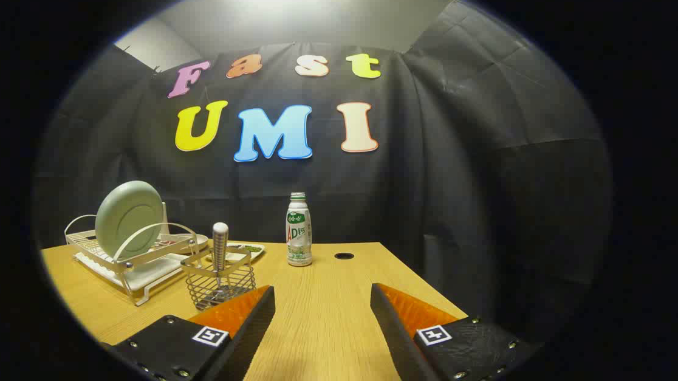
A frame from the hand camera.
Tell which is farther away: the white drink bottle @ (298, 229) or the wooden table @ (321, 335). the white drink bottle
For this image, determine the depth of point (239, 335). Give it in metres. 0.061 m
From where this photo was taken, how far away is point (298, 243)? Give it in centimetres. 43.1 cm
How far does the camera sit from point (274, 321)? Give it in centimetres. 19.4 cm
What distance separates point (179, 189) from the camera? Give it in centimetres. 71.0 cm
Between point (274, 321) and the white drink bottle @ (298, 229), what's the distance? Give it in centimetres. 25.7 cm
